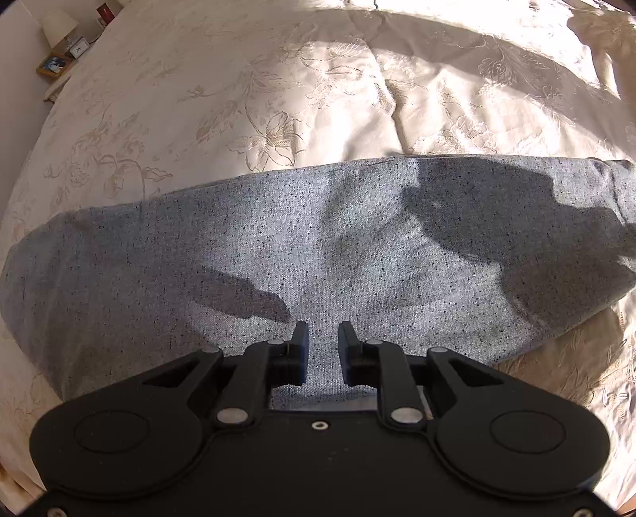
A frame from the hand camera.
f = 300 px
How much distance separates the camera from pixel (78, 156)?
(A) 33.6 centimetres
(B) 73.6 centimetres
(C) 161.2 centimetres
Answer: (A) 33.6 centimetres
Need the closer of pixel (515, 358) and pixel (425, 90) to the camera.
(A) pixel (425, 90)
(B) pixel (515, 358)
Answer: (B) pixel (515, 358)
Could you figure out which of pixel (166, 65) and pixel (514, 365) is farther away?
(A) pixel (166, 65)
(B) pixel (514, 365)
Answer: (A) pixel (166, 65)
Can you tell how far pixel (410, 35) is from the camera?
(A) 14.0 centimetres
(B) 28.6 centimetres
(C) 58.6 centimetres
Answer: (B) 28.6 centimetres
